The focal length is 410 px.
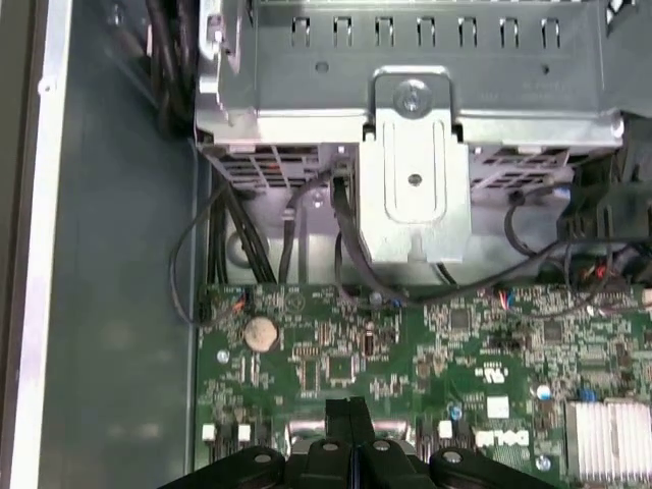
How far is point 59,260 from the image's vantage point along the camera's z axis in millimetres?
120

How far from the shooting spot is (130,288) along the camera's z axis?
0.172m

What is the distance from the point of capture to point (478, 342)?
0.817ft

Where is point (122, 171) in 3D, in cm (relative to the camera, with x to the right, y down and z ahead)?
(-8.2, -3.2, 16.5)

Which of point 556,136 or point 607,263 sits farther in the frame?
point 607,263

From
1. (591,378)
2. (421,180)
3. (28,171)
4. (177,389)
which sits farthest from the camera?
(591,378)

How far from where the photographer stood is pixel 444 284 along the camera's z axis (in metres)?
0.253

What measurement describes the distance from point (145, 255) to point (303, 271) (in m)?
0.108

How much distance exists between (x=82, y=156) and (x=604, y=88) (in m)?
0.213

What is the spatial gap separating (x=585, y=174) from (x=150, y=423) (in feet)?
0.806

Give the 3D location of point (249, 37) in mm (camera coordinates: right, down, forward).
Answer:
(-31, -86, 164)

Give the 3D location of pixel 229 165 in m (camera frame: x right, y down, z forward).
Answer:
(-0.050, -0.044, 0.215)

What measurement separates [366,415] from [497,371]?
14.6cm

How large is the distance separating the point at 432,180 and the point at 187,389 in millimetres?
183

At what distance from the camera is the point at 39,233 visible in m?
0.106

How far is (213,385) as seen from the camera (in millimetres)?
248

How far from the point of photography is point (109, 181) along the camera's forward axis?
15.4cm

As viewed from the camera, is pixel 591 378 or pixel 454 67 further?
pixel 591 378

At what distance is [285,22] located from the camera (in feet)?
0.596

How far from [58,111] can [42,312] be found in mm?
55

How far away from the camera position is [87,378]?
0.138 metres

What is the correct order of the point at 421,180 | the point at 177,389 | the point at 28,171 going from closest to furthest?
the point at 28,171
the point at 421,180
the point at 177,389

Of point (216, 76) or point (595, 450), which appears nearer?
point (216, 76)
